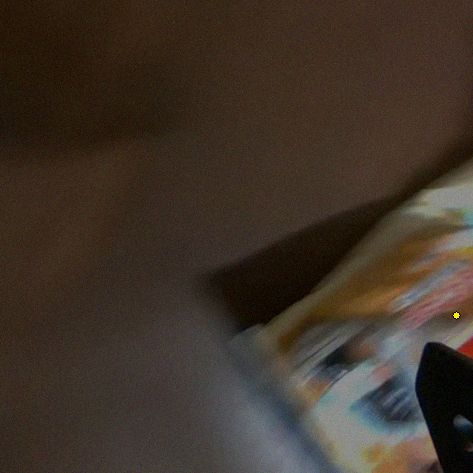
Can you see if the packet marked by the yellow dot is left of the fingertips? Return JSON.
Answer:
{"result": false}
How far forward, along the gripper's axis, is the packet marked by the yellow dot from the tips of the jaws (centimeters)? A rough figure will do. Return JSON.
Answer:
{"result_cm": 8}
